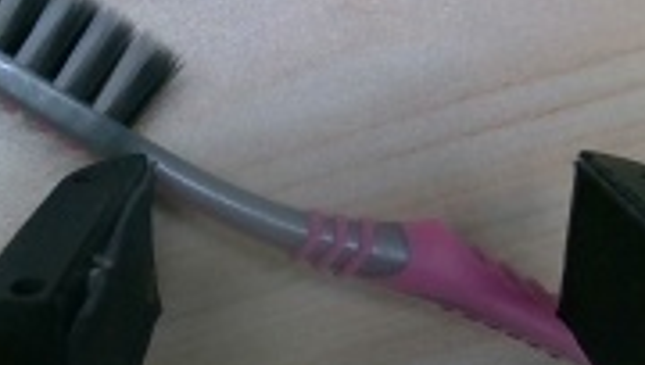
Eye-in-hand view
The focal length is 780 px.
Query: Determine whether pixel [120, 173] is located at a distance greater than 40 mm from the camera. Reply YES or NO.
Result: YES
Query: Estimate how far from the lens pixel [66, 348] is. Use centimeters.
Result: 6.6 cm, roughly.
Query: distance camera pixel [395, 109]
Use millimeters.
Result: Depth: 121 mm.
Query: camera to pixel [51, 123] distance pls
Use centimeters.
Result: Estimated at 10.5 cm.
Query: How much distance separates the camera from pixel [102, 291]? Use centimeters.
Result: 7.3 cm or so.
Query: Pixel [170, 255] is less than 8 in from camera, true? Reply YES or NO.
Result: YES
